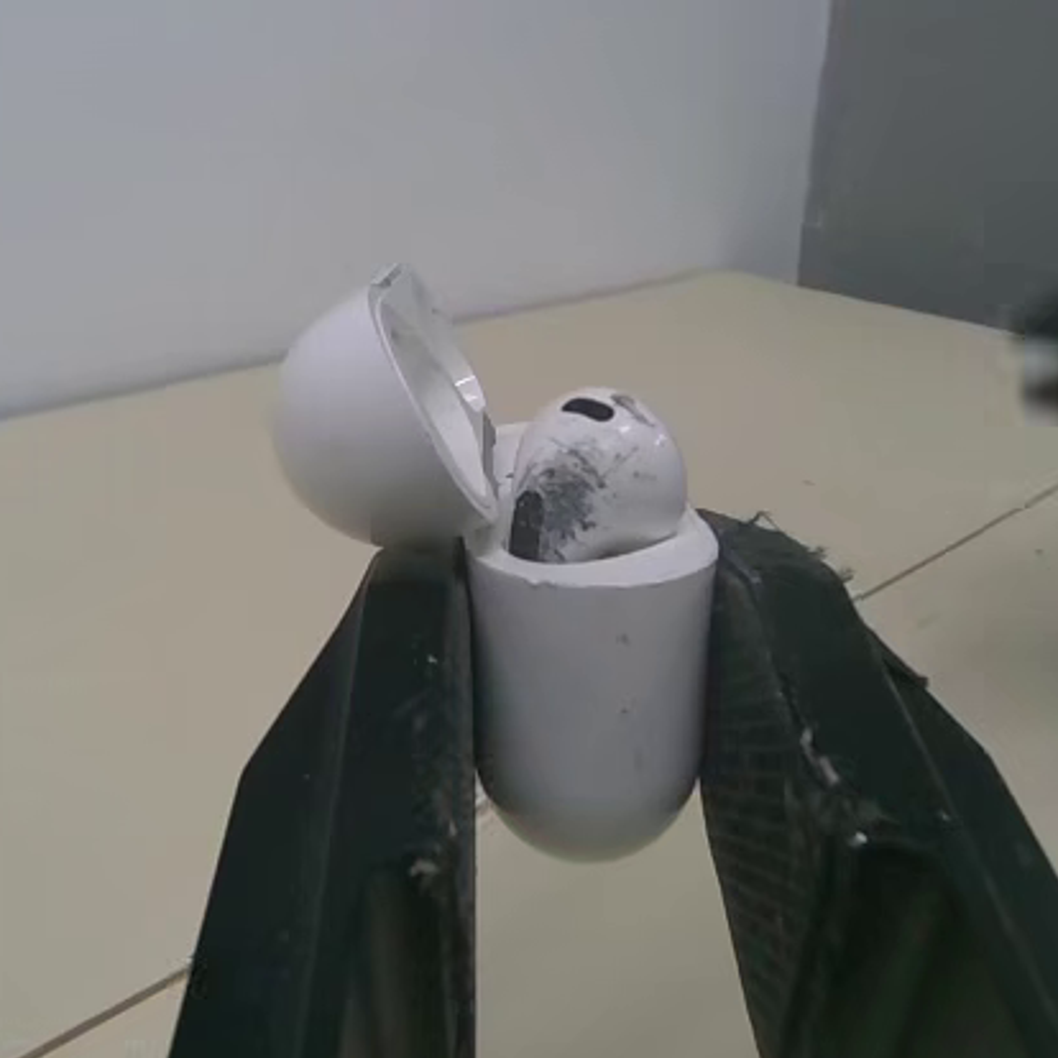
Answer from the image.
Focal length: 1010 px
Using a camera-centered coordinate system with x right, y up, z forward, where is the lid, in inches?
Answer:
(-0.3, 0.1, 3.0)
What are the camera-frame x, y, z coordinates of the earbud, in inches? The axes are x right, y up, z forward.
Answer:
(0.3, -0.1, 3.1)
